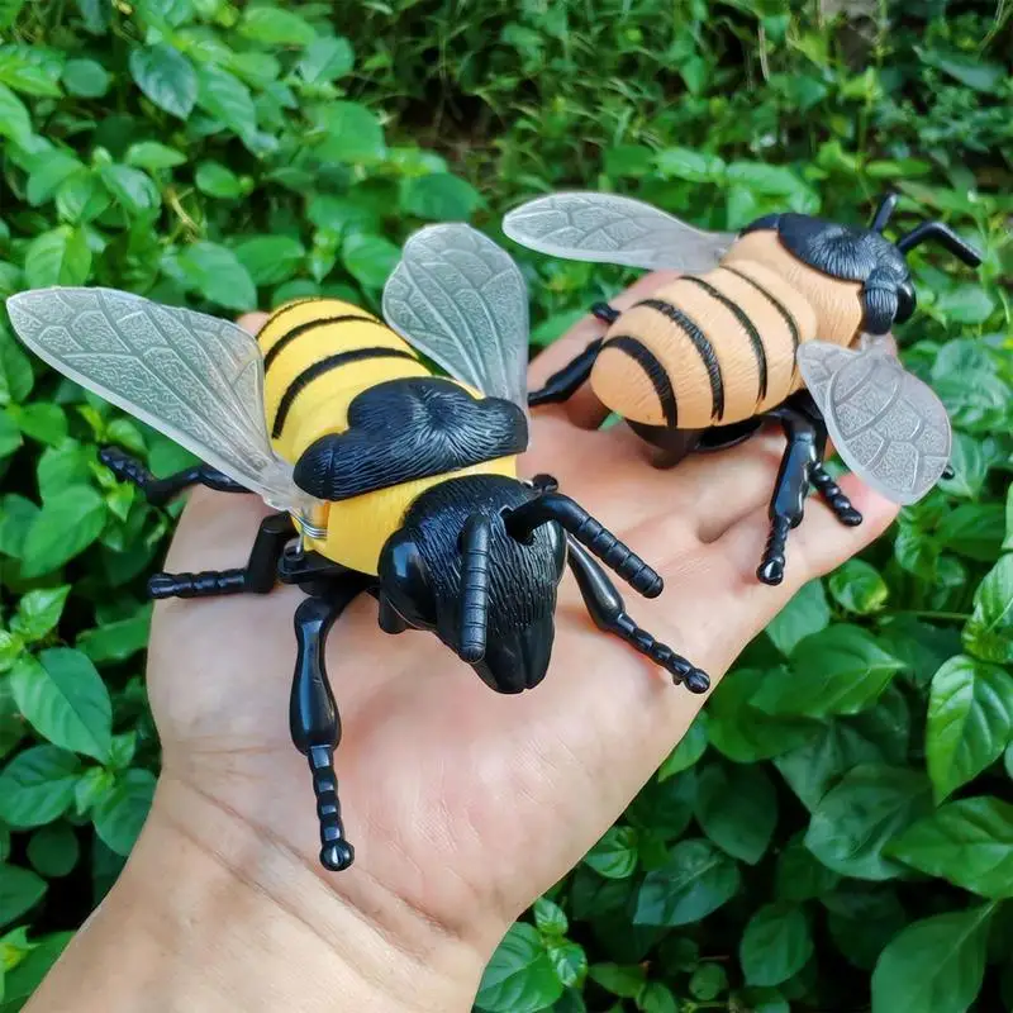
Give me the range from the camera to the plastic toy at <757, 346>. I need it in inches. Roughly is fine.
It's about 11 in away.

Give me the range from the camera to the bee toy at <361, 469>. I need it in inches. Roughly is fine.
It's about 9 in away.

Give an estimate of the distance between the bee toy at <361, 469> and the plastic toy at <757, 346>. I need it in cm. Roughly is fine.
8 cm or so.

